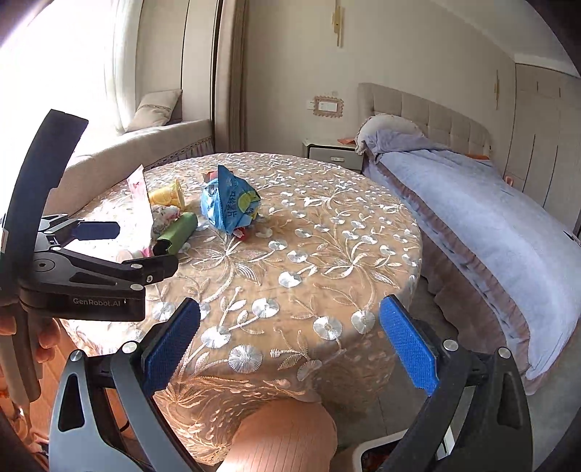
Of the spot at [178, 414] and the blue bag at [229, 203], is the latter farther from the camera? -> Yes
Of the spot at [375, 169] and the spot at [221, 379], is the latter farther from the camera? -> No
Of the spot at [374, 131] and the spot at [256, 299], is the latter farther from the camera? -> No
